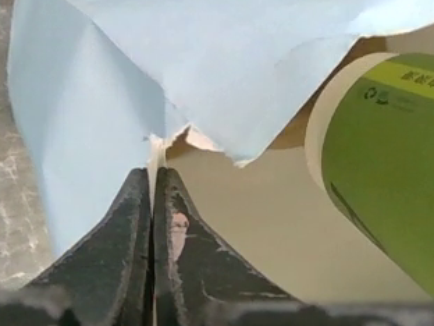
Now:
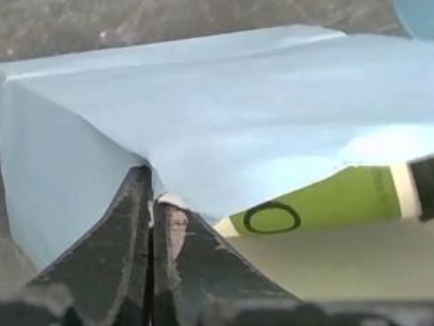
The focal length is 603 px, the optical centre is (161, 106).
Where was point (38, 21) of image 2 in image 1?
out of view
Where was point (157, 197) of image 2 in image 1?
moved
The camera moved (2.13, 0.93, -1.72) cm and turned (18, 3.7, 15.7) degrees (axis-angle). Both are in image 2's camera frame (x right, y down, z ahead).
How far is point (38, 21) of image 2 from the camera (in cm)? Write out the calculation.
In image 1: out of view, so can't triangulate
Estimated depth ≈ 39.6 cm
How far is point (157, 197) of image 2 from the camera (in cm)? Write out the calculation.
In image 1: it moved, so can't triangulate
Estimated depth ≈ 12.3 cm
